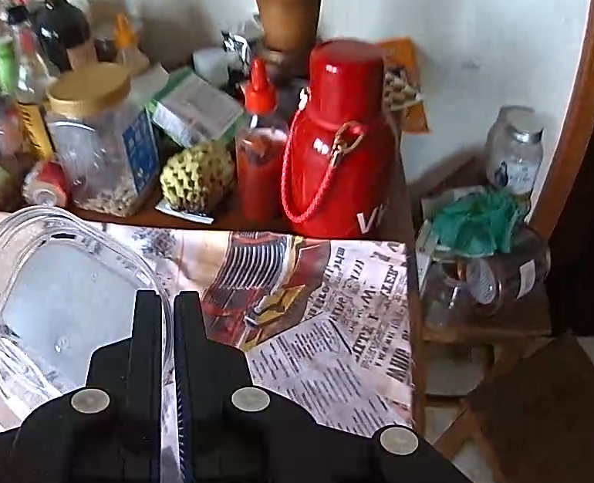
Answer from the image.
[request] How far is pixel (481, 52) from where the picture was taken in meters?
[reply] 0.677m
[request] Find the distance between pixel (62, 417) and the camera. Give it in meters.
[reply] 0.071m
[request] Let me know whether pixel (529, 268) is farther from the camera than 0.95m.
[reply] nope
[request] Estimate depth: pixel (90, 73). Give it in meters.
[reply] 0.458m
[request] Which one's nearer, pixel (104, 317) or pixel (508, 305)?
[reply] pixel (104, 317)
